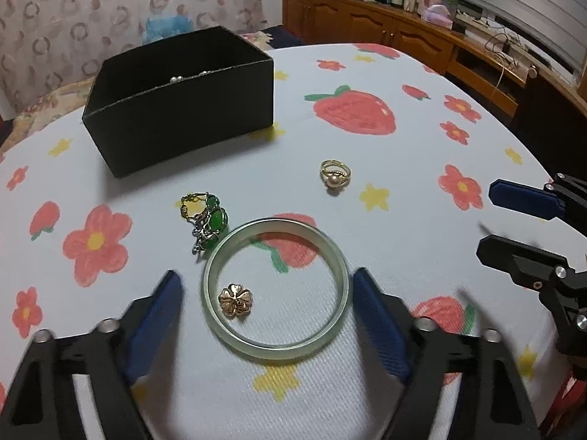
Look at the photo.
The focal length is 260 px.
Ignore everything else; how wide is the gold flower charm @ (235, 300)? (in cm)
It's about 1.6 centimeters across.

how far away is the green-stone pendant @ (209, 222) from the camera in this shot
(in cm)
Approximately 13.6 centimeters.

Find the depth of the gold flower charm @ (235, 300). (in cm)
11.3 centimeters, roughly.

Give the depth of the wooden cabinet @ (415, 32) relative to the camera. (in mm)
The depth is 923 millimeters.

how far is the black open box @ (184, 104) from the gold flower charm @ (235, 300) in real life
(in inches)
Just about 4.6 inches.

